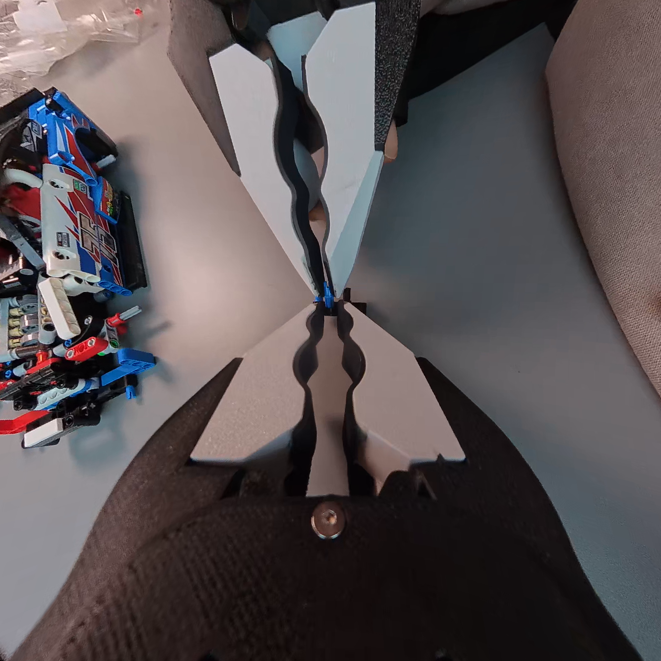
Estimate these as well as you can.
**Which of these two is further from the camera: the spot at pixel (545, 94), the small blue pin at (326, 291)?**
The spot at pixel (545, 94)

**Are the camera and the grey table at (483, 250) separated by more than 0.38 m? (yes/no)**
No

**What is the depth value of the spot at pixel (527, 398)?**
~13.5 cm

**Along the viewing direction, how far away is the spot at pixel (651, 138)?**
~11.9 cm

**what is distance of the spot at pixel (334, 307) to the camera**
~14.2 cm

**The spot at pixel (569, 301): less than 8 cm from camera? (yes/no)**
No

